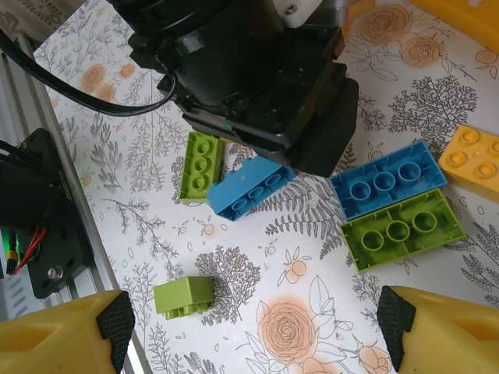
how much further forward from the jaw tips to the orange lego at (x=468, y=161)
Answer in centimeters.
Roughly 10.1 cm.
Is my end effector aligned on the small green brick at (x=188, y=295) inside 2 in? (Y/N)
N.
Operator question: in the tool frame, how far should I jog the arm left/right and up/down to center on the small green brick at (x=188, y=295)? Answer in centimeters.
Left 4.5 cm and down 8.7 cm.
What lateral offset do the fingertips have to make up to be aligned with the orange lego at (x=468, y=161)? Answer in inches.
Right 5.1 in.
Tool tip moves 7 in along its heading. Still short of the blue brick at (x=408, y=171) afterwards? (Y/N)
N.
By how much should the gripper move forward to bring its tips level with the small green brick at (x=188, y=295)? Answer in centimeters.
Roughly 9.1 cm.
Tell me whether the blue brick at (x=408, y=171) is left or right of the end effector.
Right.
